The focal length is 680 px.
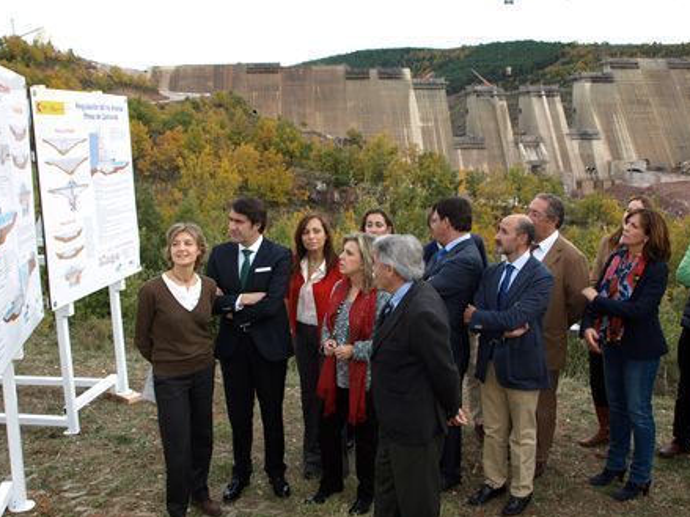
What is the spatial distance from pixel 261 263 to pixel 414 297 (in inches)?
52.7

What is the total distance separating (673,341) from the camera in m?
9.54

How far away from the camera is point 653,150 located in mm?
50878

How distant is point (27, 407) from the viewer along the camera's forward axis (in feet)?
20.4

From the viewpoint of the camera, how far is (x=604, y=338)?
417 cm

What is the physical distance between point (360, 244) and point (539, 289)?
1029mm

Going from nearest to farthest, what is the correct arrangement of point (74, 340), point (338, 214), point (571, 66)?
1. point (74, 340)
2. point (338, 214)
3. point (571, 66)

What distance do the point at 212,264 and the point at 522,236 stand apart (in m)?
1.90

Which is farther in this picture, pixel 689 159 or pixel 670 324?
pixel 689 159

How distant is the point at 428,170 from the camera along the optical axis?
31614 mm

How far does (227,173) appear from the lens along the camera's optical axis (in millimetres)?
22984

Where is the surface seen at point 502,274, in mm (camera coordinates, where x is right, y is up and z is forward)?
(906, -91, 3905)

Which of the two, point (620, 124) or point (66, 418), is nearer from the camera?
point (66, 418)

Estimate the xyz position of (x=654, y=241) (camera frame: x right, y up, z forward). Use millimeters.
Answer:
(1823, 102, 3954)

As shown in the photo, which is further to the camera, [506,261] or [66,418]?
[66,418]

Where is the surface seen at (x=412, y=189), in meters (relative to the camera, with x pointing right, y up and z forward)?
(2.71, 2.75, 27.38)

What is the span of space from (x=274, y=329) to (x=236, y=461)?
0.93 m

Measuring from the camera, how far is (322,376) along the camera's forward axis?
13.0 feet

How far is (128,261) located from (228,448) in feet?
7.04

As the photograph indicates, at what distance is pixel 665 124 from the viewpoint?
2059 inches

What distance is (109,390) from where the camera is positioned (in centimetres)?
648

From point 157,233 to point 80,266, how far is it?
28.3 ft

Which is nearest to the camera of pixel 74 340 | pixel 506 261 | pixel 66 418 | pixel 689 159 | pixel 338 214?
pixel 506 261
